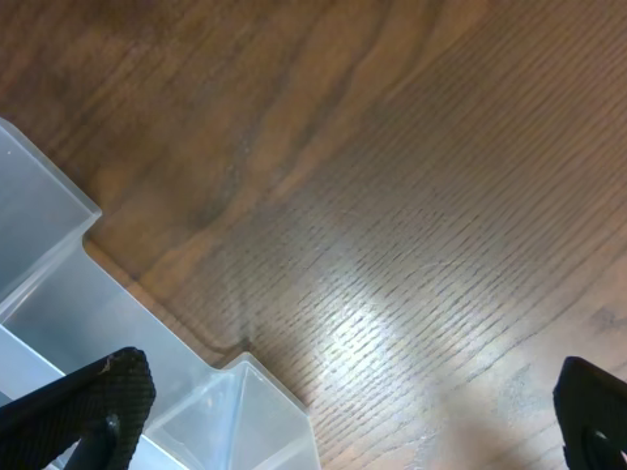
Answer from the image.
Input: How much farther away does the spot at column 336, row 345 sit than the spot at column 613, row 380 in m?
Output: 0.163m
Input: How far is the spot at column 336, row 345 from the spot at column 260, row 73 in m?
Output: 0.146m
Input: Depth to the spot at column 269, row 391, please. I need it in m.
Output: 0.244m
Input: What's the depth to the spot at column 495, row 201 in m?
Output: 0.217m
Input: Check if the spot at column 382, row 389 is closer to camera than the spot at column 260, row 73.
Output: no
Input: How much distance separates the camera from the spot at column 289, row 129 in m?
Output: 0.201m
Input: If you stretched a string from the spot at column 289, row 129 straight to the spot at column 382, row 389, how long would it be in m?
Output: 0.158m
